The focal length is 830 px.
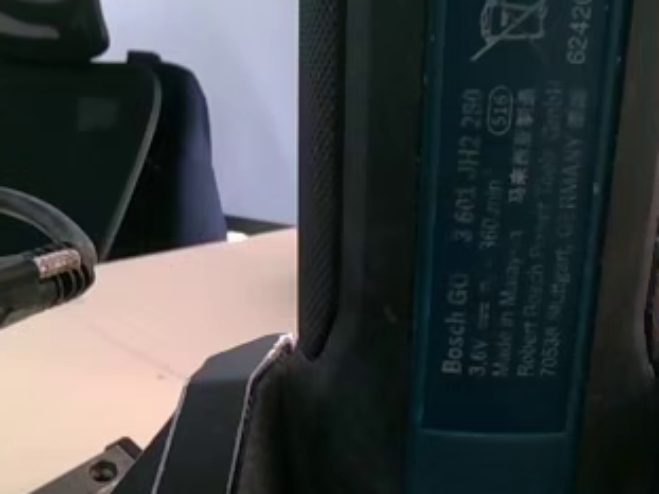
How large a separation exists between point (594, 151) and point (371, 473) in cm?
3.4

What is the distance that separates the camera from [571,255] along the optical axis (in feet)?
0.220

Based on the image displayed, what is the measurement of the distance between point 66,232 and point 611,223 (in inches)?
4.10

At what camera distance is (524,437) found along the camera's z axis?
71 mm

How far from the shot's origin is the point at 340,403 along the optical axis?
0.248ft

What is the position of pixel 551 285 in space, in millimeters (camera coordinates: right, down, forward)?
(18, 3, 68)

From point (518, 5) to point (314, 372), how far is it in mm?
37

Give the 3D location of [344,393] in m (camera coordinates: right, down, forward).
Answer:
(0.001, 0.014, 0.075)

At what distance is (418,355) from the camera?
0.231ft

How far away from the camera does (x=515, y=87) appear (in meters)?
0.065

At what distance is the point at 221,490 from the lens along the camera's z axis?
6.4cm

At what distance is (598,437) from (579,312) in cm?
1.2

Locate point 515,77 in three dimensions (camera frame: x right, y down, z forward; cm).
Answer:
(1.5, -1.3, 6.5)

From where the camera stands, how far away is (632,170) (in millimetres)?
67

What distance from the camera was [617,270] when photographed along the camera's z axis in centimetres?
6.8

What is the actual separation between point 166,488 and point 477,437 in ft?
0.088

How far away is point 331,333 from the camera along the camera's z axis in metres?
0.076

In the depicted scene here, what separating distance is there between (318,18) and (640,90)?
0.027 m
